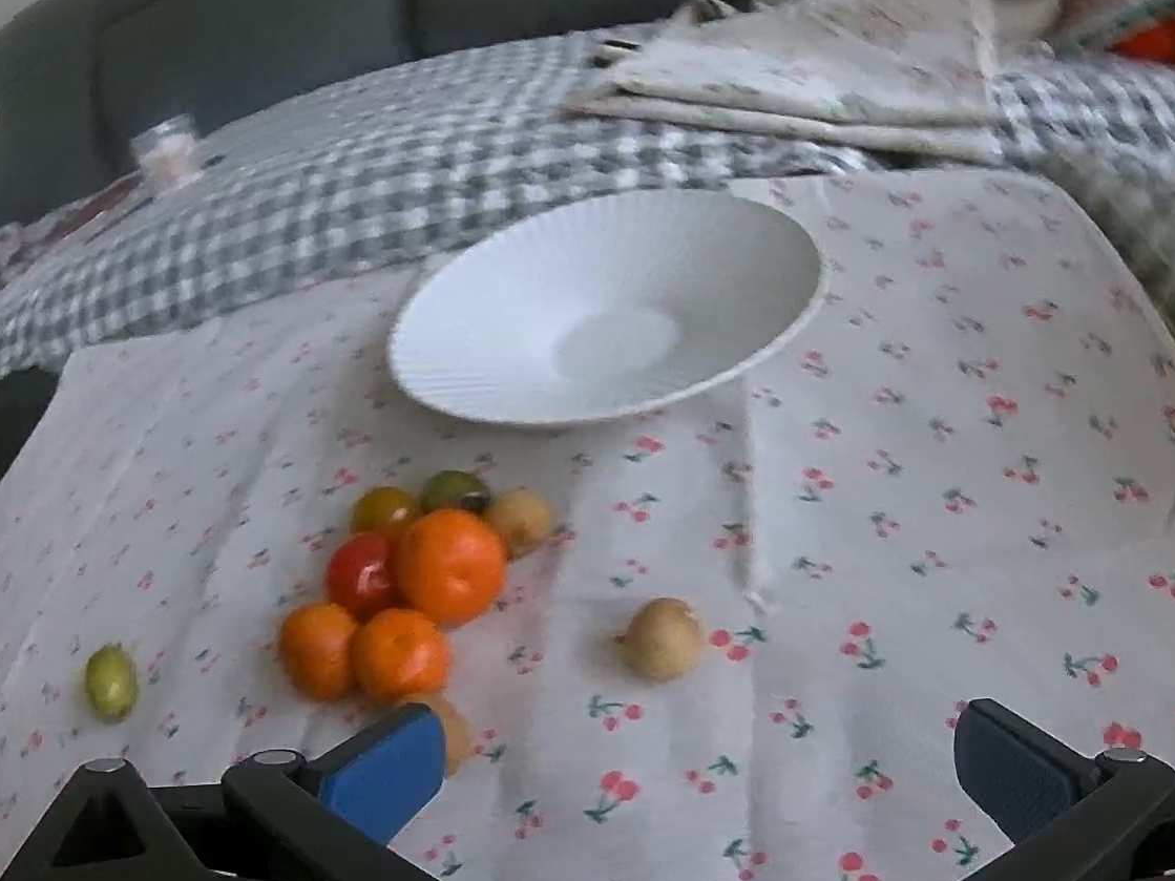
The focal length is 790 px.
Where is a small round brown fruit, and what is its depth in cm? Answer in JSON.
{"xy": [662, 645], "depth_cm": 24.5}
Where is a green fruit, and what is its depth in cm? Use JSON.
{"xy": [108, 677], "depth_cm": 26.1}
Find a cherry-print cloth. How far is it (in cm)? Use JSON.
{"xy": [977, 483], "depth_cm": 29.5}
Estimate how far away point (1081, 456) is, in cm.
29.0
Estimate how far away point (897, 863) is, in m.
0.195
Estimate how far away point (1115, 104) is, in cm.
49.5
